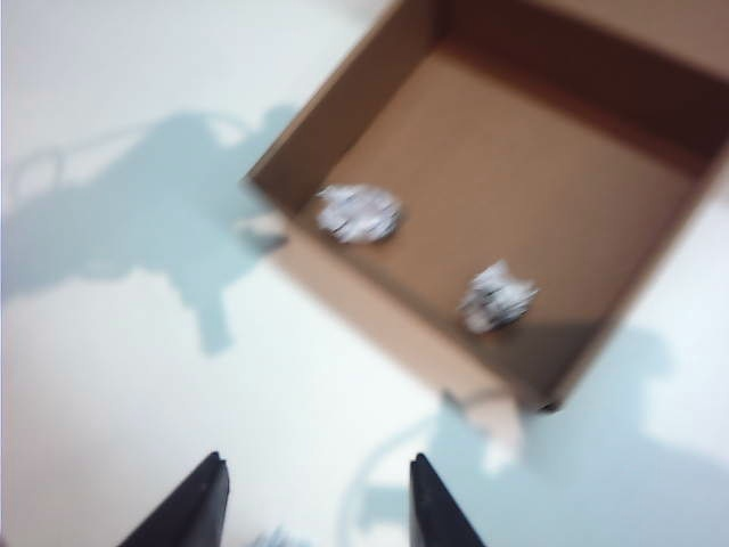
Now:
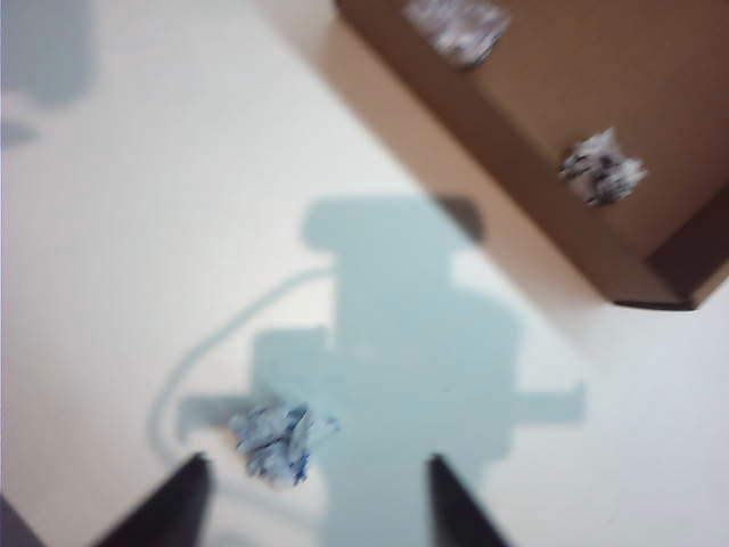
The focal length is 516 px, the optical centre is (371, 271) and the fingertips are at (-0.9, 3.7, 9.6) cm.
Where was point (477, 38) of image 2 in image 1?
[382, 219]
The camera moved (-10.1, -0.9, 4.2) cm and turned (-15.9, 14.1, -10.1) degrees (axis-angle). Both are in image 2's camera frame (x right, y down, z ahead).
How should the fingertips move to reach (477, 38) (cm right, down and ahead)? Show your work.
In image 1: (382, 219)
Lens distortion: small
Without the rotation = (382, 219) rotated by (15.9, -14.1, 10.1) degrees = (273, 54)
Parallax in x = 273 - 477 = -204 px
Pixels from centre = 273 - 371 = -98 px
Depth = (focal length · move right - pixels from centre · move ahead) / parallax = (516 · (-10.1) - (-98) · 4.2) / (-204) = (-5211.6 - (-411.6)) / (-204) = -4800 / (-204) = 23.5 cm
Right of the camera = (x - centre x) · depth / focal length = (477 - 371) · 23.5 / 516 = 4.8 cm
Down from the camera = (y - centre y) · depth / focal length = (38 - 271) · 23.5 / 516 = -10.6 cm
Offset = (right, down, depth) - fingertips = (4.8, -10.6, 23.5) - (-0.9, 3.7, 9.6) = (5.7, -14.3, 13.9) cm
Between the fingers? no
